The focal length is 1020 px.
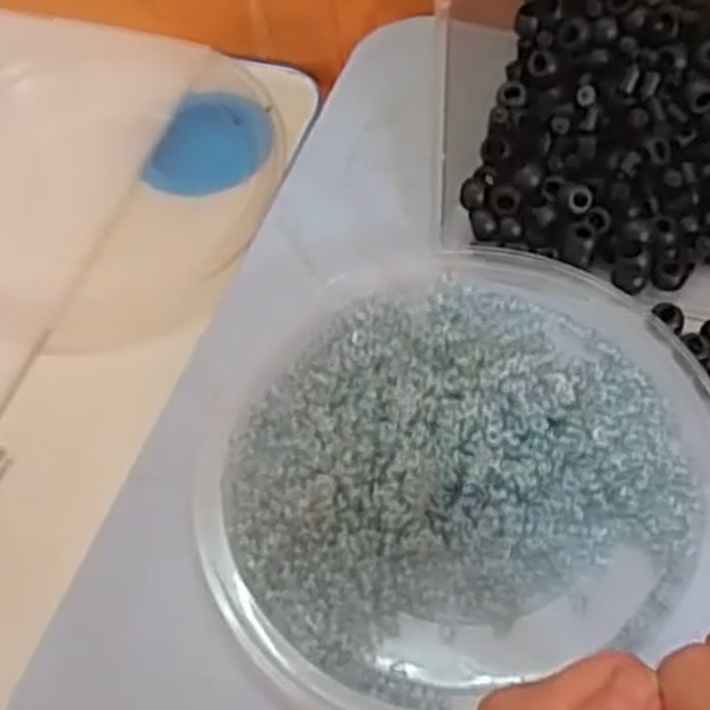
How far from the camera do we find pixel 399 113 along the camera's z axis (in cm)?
57.7

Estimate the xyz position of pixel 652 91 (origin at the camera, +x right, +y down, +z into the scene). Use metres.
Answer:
(0.150, -0.133, 0.508)

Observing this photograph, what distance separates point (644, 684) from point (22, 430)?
40.0 centimetres

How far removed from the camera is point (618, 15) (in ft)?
1.695

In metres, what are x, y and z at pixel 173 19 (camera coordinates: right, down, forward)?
(-0.129, -0.238, 0.727)

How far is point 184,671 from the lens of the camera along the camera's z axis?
0.423m

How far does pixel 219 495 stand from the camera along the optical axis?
45.0 cm

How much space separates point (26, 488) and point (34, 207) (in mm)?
190

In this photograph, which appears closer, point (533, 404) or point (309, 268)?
point (533, 404)

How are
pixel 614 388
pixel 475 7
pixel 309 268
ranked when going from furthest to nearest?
1. pixel 475 7
2. pixel 309 268
3. pixel 614 388

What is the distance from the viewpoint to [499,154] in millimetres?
524

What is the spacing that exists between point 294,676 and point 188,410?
135mm

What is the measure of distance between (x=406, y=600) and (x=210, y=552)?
0.280ft

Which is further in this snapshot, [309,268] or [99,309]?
[99,309]

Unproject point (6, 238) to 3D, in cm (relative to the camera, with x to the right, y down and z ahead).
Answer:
(-22.0, -7.3, 65.2)

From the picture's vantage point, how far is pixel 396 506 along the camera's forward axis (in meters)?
0.434

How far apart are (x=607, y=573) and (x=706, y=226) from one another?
7.51 inches

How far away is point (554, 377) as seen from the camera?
17.94 inches

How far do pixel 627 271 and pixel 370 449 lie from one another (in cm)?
15.8

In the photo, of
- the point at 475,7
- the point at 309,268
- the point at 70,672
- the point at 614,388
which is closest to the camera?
the point at 70,672

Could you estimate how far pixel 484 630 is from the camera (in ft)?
1.382

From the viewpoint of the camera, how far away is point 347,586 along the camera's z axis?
426 millimetres

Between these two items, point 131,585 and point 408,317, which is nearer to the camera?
point 131,585
